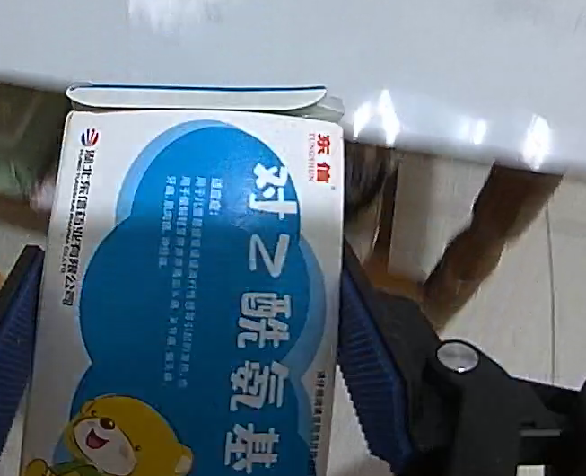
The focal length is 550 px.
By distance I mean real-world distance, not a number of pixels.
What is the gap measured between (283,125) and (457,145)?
0.630 ft

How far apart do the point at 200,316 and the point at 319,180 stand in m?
0.035

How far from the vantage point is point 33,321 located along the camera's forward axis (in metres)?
0.098

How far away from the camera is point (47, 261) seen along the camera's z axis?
101 mm

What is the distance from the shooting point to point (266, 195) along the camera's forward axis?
0.354 ft

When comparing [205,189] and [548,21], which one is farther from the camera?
[548,21]

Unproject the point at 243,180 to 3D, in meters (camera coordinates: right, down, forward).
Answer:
(-0.010, -0.011, 0.108)

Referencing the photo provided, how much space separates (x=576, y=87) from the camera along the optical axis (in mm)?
296

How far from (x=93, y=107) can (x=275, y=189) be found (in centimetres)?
4.2

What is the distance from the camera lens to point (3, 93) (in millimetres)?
610

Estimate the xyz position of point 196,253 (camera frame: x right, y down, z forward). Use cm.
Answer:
(-1.8, 0.3, 10.4)

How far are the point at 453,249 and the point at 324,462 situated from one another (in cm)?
45.4

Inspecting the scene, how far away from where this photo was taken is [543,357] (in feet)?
2.482

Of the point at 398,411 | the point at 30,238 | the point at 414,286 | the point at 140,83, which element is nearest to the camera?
the point at 398,411

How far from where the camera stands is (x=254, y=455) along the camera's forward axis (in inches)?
3.95

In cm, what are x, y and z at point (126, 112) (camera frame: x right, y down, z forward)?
(-3.4, -2.5, 10.8)

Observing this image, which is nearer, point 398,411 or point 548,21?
point 398,411

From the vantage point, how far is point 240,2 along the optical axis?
319mm

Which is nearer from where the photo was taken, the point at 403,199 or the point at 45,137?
the point at 45,137

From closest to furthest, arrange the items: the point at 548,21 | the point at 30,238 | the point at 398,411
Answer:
1. the point at 398,411
2. the point at 548,21
3. the point at 30,238

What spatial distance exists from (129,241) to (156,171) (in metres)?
0.015

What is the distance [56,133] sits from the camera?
636 millimetres
